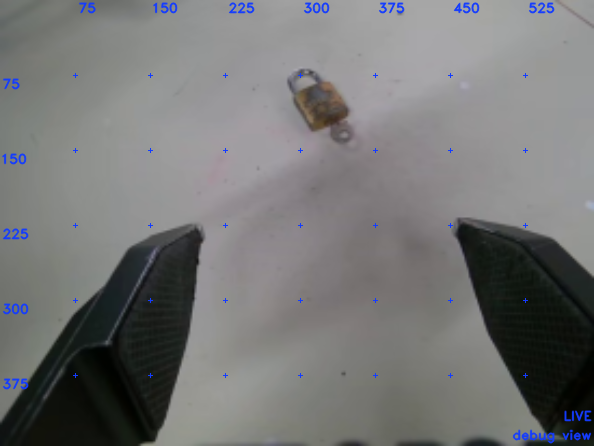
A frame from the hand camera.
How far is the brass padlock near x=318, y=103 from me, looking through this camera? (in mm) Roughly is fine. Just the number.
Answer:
203
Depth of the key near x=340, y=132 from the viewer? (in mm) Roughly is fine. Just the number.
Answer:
204
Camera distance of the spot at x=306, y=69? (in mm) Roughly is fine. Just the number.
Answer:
226
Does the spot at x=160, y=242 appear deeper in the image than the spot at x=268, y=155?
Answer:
no
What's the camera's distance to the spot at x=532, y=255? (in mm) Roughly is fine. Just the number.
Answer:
72
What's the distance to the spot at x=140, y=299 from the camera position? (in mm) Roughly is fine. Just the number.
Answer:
65
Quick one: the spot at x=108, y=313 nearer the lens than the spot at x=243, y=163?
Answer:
yes
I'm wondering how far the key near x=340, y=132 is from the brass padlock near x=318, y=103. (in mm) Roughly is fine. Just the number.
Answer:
20
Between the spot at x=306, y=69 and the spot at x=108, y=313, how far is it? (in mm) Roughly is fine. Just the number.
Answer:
202
